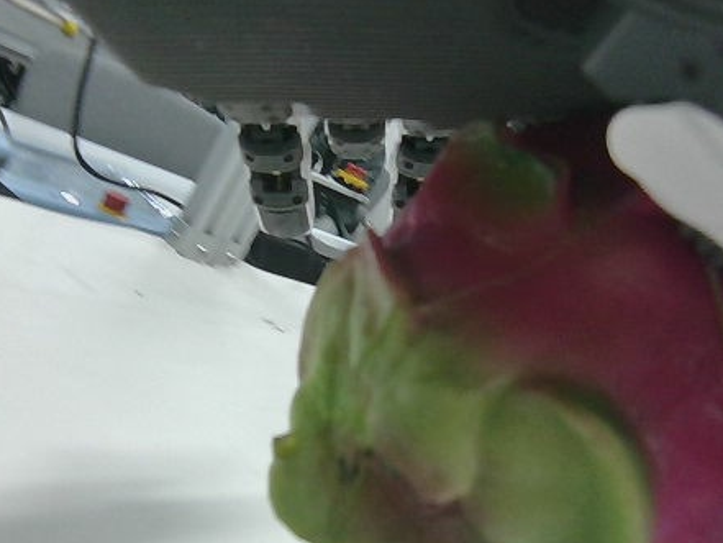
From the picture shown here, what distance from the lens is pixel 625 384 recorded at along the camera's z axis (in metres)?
0.09

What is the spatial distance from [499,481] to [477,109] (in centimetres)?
4.8

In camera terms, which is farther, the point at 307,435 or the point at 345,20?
the point at 307,435

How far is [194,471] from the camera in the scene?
1.129ft

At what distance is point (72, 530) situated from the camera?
0.26 meters

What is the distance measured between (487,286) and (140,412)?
302 mm

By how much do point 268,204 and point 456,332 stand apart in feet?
0.42

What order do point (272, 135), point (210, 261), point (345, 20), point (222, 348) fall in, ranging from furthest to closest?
point (210, 261)
point (222, 348)
point (272, 135)
point (345, 20)

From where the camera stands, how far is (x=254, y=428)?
0.42 m

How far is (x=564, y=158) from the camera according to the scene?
10.1cm

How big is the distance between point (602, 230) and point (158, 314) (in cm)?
43.4

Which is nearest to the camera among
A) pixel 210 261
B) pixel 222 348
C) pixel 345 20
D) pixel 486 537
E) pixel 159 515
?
pixel 345 20

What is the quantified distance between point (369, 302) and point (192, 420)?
0.30m

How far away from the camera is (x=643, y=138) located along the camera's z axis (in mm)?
84

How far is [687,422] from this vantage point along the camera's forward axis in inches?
3.73

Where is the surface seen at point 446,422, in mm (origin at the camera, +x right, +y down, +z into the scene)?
(11, 20, 101)

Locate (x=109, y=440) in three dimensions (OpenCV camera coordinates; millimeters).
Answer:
(-112, 75, 330)

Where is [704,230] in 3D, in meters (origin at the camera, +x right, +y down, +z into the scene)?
(0.038, -0.005, 0.086)

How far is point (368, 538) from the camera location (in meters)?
0.11

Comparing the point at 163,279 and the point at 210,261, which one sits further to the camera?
the point at 210,261

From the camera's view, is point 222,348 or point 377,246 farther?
point 222,348

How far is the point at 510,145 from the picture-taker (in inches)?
4.02

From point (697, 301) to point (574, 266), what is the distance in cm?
1.5
